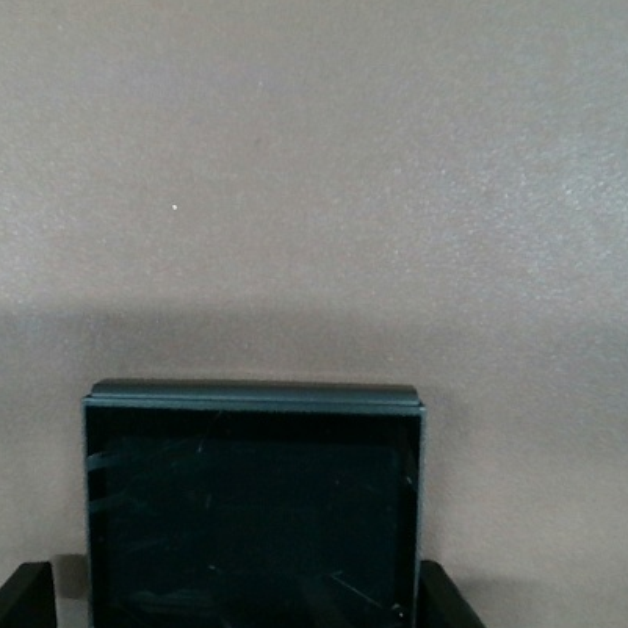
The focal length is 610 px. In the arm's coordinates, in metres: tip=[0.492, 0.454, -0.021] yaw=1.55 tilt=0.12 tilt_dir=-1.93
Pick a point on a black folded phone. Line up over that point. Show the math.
Black folded phone: at (251, 520)
Spot straight below the gripper: (232, 570)
Error right in the picture ≈ 0.010 m
Error up in the picture ≈ 0.026 m
Picture right, in the arm's axes = (cos(yaw), sin(yaw)) = (cos(1.55), sin(1.55)) = (0.021, 1.000)
Picture up, in the arm's axes = (-sin(yaw), cos(yaw)) = (-1.000, 0.021)
Move = error right × picture right + error up × picture up = 0.010 × (0.021, 1.000) + 0.026 × (-1.000, 0.021) = (-0.026, 0.011) m
Goal = tip + move = (0.492, 0.454) + (-0.026, 0.011) = (0.466, 0.465) m
Length of the move = √((-0.026)² + 0.011²) = 0.028 m
Lined up before the move (within 0.02 m)? 0.028 ≥ 0.02, so no
